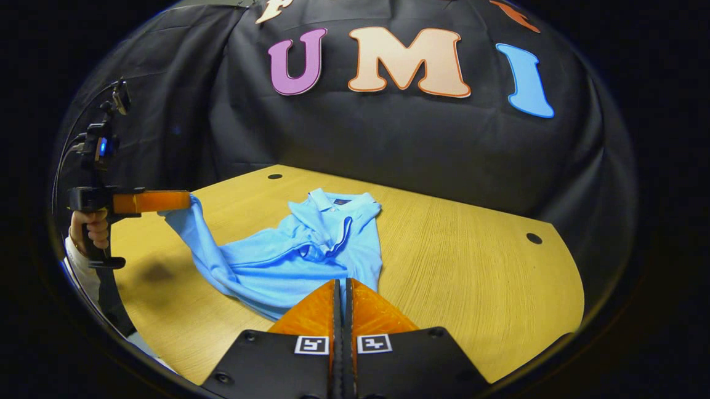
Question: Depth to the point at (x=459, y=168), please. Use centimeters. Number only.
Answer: 52.8

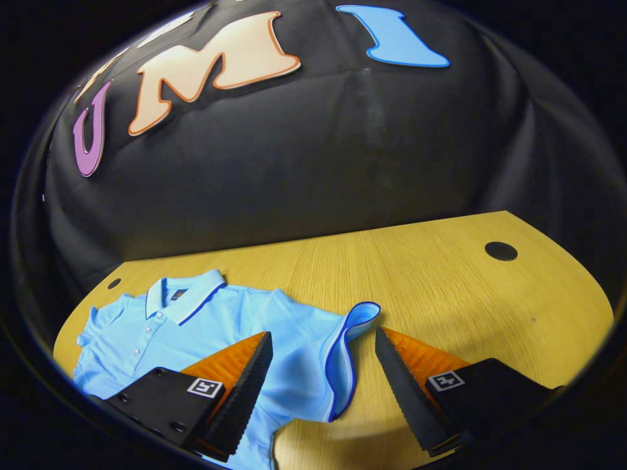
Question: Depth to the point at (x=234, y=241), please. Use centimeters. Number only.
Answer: 42.7

